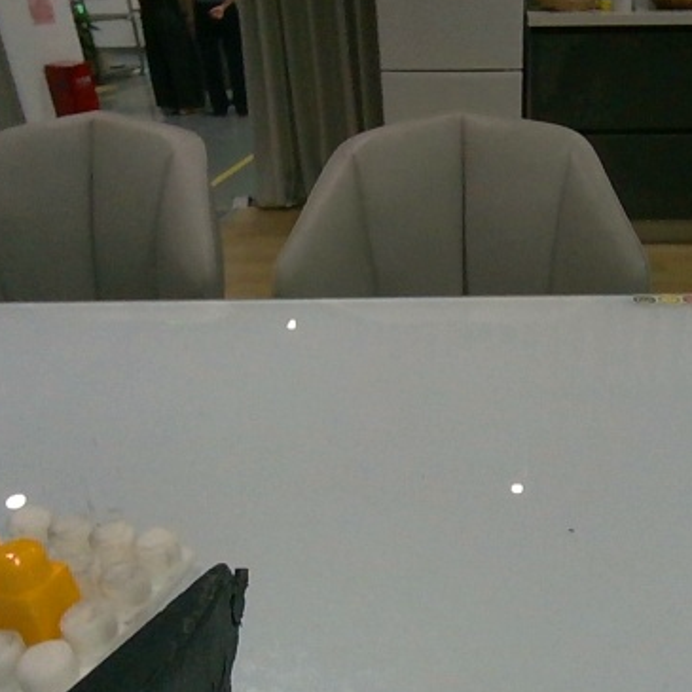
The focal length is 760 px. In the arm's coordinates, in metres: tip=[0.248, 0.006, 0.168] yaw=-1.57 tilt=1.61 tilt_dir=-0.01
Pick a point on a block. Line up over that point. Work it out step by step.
Block: pixel (6, 586)
Going straight down, the gripper lands: below the image
Offset right in the image ≈ -0.256 m
Offset up in the image ≈ 0.231 m
Image right, in the arm's axes = (cos(yaw), sin(yaw)) = (cos(-1.57), sin(-1.57)) = (0.001, -1.000)
Image up, in the arm's axes = (-sin(yaw), cos(yaw)) = (1.000, 0.001)
Move = offset right × image right + offset up × image up = -0.256 × (0.001, -1.000) + 0.231 × (1.000, 0.001) = (0.231, 0.256) m
Goal = tip + move = (0.248, 0.006) + (0.231, 0.256) = (0.479, 0.262) m
Distance to move = √(0.231² + 0.256²) = 0.345 m
Lined up to begin with (within 0.02 m)? 0.345 ≥ 0.02, so no
